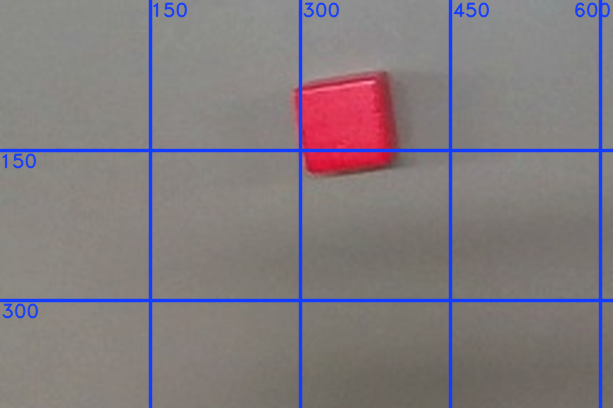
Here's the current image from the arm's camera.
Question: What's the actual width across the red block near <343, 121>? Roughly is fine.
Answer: about 5 cm

